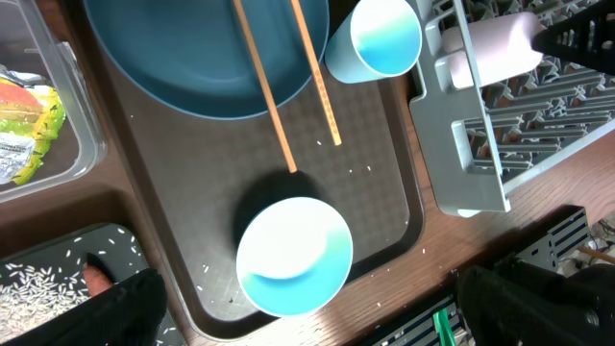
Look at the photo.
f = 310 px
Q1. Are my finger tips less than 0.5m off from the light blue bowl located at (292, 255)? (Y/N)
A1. Y

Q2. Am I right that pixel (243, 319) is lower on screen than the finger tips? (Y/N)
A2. Y.

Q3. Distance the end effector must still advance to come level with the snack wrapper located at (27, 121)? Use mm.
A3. About 150mm, forward only.

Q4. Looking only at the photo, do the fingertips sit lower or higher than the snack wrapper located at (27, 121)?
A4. In the photo, the fingertips appear lower than the snack wrapper located at (27, 121).

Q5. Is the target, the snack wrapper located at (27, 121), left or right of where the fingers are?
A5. Looks like left.

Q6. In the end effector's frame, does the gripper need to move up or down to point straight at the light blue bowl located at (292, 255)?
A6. It's down.

